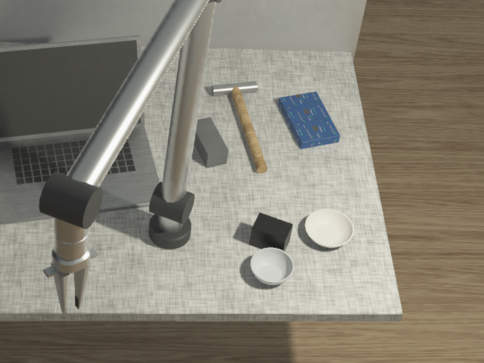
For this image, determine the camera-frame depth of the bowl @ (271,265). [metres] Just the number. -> 2.39
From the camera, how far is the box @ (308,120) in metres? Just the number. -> 2.67
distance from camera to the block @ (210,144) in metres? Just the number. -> 2.56
